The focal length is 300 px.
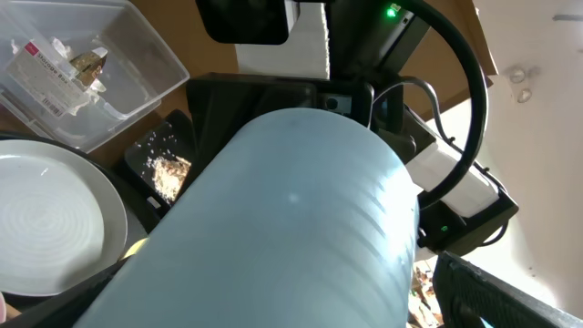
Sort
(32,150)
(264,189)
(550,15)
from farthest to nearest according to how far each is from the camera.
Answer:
(550,15)
(32,150)
(264,189)

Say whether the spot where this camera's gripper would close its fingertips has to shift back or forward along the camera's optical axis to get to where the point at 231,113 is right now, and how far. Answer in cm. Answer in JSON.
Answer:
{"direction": "forward", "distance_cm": 3.7}

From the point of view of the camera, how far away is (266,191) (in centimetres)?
6.7

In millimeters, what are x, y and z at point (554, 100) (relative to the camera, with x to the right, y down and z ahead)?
(2438, -597, 2719)

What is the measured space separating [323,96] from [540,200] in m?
3.834

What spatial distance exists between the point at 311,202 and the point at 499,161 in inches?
139.06

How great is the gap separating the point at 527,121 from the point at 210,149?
354.7 cm

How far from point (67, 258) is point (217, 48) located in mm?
638

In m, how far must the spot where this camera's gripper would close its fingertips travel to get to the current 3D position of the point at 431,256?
0.410

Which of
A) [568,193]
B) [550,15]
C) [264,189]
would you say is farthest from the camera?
[568,193]

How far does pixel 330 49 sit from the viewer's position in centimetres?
19.9

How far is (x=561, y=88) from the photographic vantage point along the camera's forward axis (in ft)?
8.806

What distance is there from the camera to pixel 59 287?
0.317m

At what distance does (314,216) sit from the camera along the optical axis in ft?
0.208

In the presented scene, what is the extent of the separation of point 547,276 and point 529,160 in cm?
143.1

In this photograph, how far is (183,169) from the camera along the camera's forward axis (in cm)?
63.1

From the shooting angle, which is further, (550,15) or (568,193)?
(568,193)

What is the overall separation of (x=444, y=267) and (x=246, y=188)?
0.215 ft

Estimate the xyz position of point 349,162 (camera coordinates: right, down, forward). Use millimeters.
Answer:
(15, -1, 80)

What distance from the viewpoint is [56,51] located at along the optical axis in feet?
1.168

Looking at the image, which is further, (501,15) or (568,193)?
(568,193)

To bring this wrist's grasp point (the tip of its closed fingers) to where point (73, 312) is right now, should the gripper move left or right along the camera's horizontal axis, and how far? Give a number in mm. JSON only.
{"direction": "left", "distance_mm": 47}

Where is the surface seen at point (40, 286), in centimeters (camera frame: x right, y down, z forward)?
(-26.0, 12.6, 30.3)

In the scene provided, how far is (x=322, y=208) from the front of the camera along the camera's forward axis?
66 millimetres

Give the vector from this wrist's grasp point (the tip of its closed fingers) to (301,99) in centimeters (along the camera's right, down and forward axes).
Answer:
(0.5, -6.3, 3.7)

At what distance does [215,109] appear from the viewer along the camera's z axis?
13.5cm

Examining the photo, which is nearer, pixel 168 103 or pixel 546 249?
pixel 168 103
